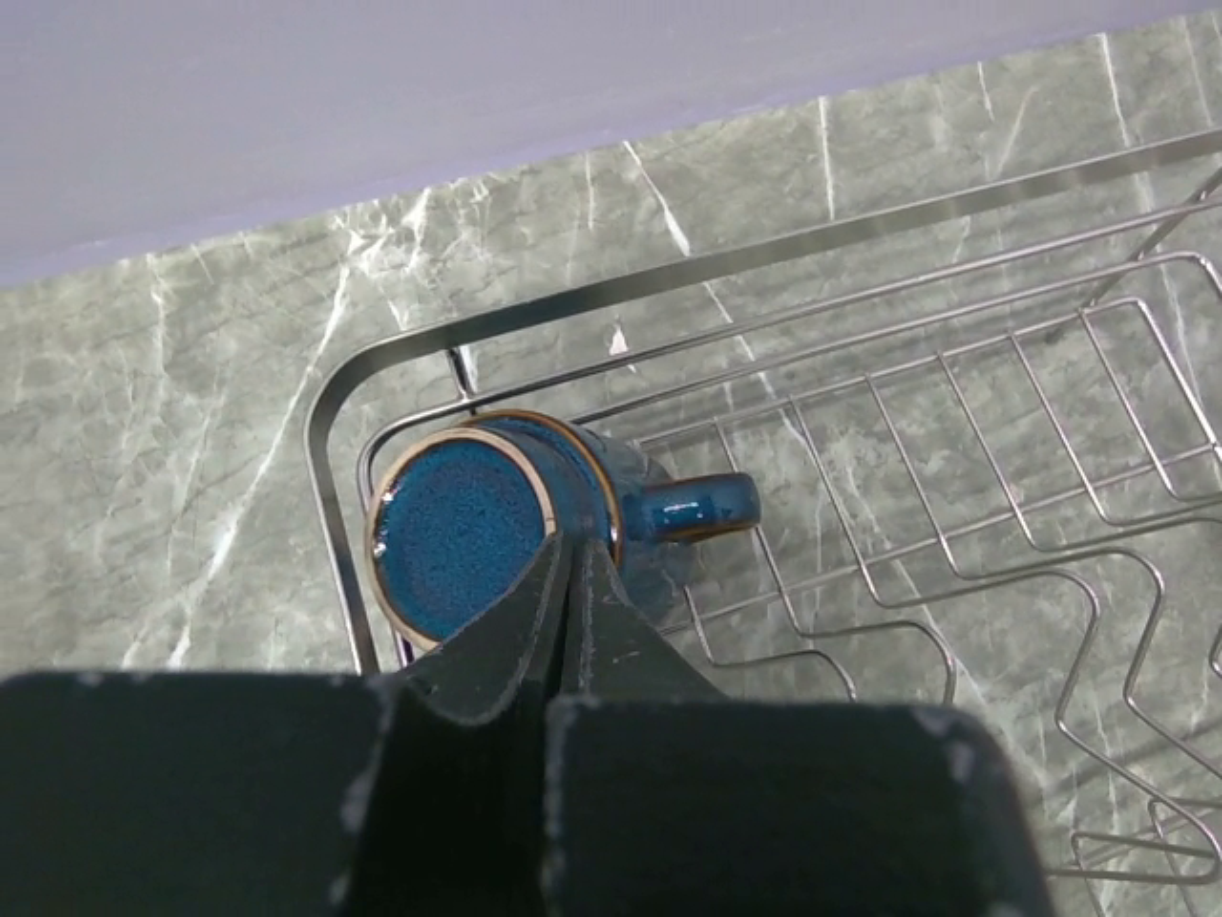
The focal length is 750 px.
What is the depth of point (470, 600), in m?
0.162
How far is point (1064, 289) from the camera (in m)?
0.316
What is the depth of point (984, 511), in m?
0.288
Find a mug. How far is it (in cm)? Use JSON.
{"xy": [472, 497], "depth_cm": 16.4}
